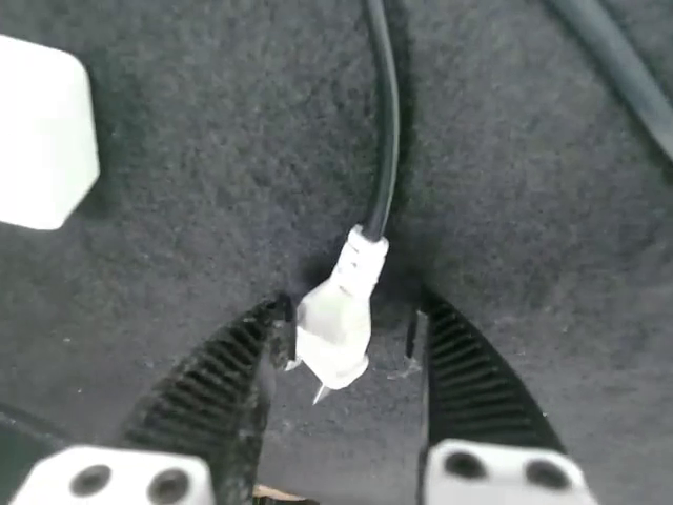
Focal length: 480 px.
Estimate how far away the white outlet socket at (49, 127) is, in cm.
9.2
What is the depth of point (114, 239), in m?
0.12
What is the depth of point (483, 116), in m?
0.09
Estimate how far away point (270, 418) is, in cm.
17.8
